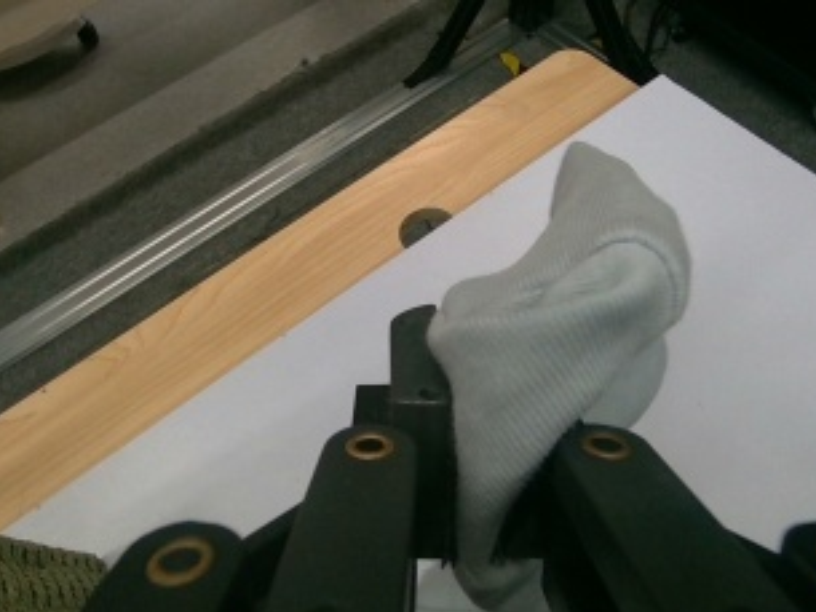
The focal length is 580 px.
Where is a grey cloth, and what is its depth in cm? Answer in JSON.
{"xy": [547, 327], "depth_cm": 7.7}
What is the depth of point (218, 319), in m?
0.463
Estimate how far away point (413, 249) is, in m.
0.450
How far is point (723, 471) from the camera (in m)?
0.352
